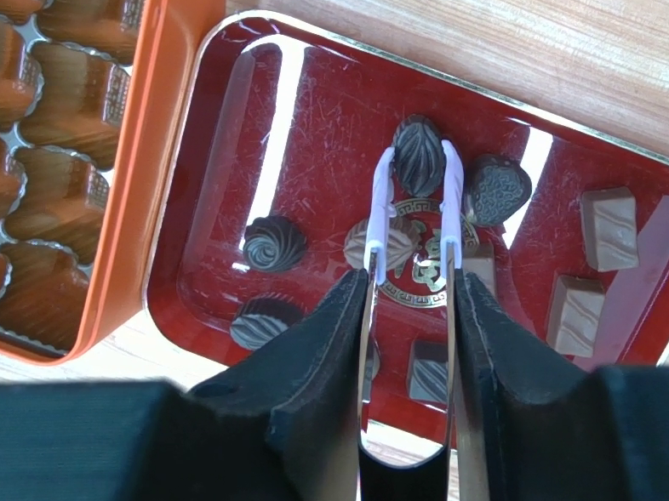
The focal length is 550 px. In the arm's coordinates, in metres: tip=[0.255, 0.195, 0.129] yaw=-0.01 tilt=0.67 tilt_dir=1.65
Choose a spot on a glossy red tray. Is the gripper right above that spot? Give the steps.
Glossy red tray: at (254, 133)
Where the gripper would land: (425, 205)
Offset right in the picture ≈ -0.079 m
Offset up in the picture ≈ 0.034 m
Picture right, in the arm's axes = (cos(yaw), sin(yaw)) = (cos(-0.01), sin(-0.01)) = (1.000, -0.010)
Picture up, in the arm's axes = (-sin(yaw), cos(yaw)) = (0.010, 1.000)
Move = offset right × picture right + offset up × picture up = -0.079 × (1.000, -0.010) + 0.034 × (0.010, 1.000) = (-0.079, 0.035) m
Goal = tip + move = (0.255, 0.195) + (-0.079, 0.035) = (0.176, 0.230) m
Distance to move = √((-0.079)² + 0.035²) = 0.086 m
Lined up (within 0.02 m)? 0.086 ≥ 0.02, so no
